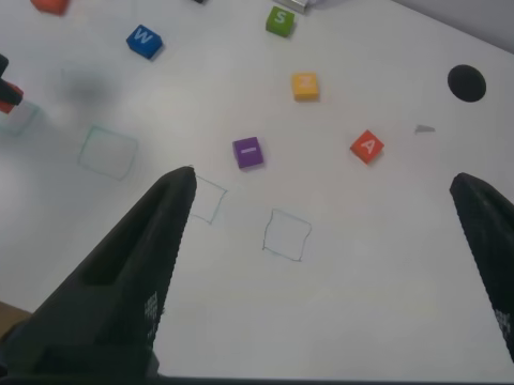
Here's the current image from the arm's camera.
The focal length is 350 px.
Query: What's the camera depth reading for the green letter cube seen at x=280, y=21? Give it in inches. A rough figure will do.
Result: Roughly 18 in from the viewpoint.
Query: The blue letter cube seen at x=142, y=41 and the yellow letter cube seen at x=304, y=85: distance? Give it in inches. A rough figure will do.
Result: It comes to 8 in.
